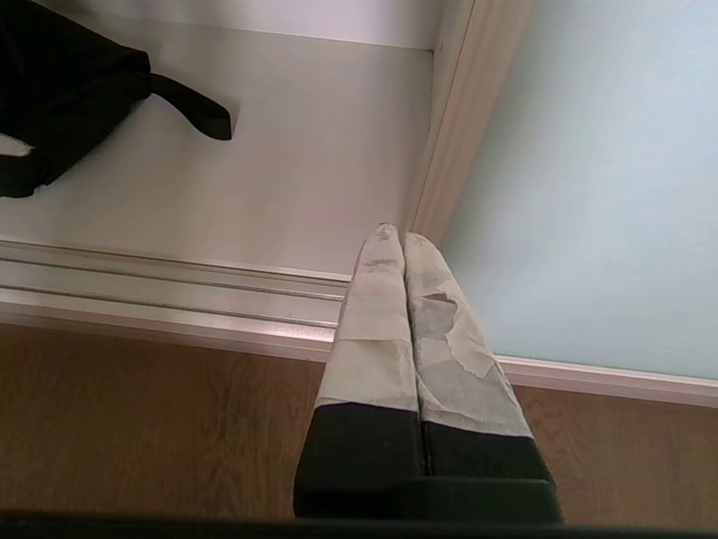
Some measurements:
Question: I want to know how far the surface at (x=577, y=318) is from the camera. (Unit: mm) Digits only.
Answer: 494

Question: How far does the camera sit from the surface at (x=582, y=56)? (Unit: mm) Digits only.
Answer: 212

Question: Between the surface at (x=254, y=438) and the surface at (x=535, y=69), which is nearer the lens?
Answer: surface at (x=535, y=69)

